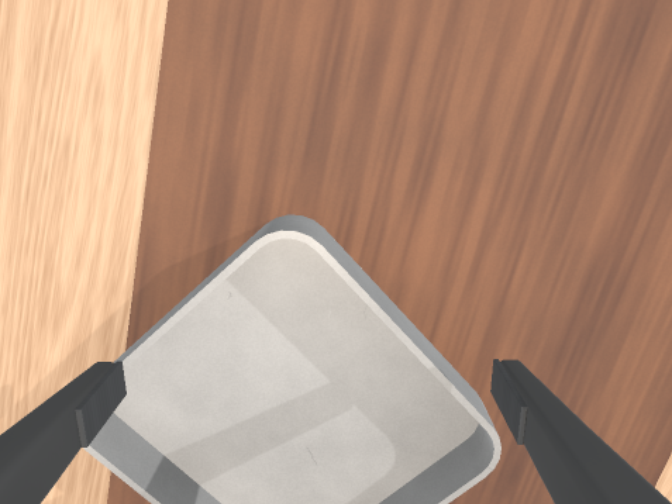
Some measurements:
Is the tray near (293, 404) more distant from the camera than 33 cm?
no
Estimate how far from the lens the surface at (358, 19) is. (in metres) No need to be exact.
The surface at (358, 19) sits about 0.16 m away.
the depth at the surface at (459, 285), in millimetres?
Maybe 183 mm.
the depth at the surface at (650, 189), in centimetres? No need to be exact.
I'd estimate 17 cm.
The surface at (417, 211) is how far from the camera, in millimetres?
Roughly 176 mm from the viewpoint.
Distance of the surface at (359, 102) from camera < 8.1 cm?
no
